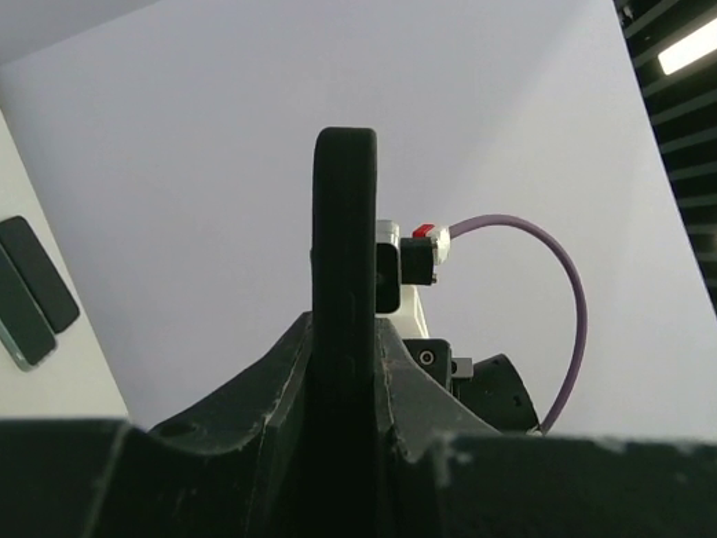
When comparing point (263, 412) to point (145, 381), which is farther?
point (145, 381)

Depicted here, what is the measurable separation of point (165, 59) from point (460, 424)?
86.3 cm

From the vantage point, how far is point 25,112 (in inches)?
31.57

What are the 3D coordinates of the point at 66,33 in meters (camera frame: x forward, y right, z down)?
(0.787, -0.427, -0.345)

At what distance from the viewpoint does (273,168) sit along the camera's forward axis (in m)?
0.83

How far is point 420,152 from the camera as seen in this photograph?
85.6 centimetres

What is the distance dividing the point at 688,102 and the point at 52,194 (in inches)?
108.34

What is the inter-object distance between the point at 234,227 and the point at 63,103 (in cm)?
31.2

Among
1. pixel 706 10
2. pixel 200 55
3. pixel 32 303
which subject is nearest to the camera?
pixel 32 303

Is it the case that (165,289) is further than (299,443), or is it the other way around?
(165,289)

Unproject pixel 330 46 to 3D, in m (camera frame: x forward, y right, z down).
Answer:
(0.834, -0.042, -0.345)

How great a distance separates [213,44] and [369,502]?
843 mm

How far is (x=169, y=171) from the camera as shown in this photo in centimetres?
81.7

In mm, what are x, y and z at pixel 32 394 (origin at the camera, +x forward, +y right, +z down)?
(593, -357, 137)

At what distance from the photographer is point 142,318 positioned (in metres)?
0.82

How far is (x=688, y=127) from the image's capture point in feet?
8.59

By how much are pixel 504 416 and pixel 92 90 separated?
0.78 m

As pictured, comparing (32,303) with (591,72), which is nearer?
(32,303)

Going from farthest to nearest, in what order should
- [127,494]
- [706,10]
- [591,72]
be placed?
[706,10]
[591,72]
[127,494]

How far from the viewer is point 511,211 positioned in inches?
34.41

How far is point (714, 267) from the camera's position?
2.85 meters

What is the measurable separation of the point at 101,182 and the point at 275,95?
293mm

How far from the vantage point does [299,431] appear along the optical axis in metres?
0.10
